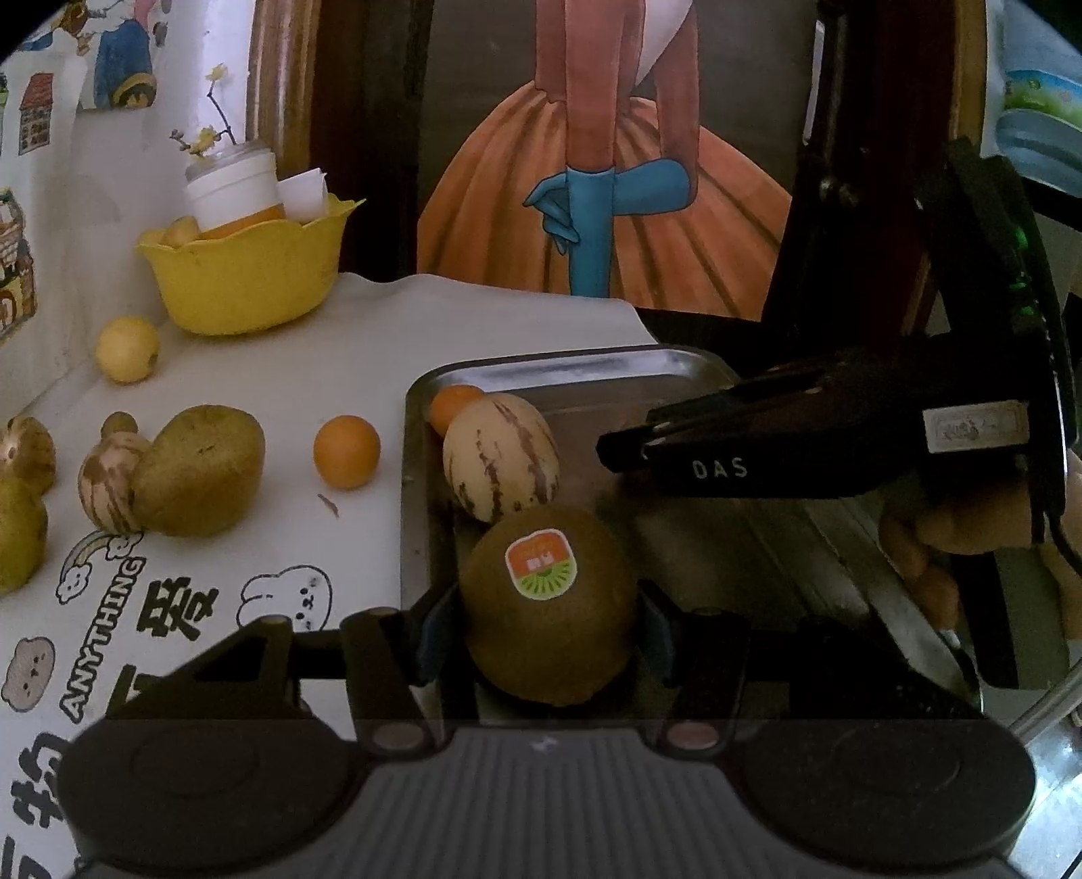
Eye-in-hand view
The kiwi is approximately 0.049 metres in width.
In this photo, of the tray and the kiwi, the more distant one is the tray.
In the comparison between the big brown fruit and the lemon, the closer to the camera is the big brown fruit.
The distance between the lens and the striped melon is 0.194 metres.
